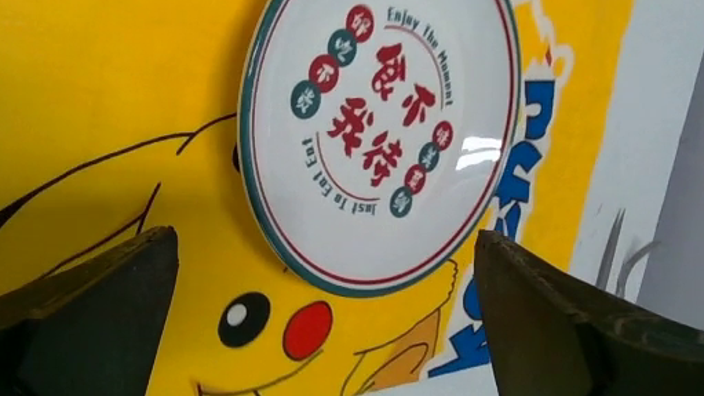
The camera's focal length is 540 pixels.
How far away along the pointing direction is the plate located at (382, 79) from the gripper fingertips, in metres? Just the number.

0.143

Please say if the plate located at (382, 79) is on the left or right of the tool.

right

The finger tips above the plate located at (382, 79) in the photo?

no

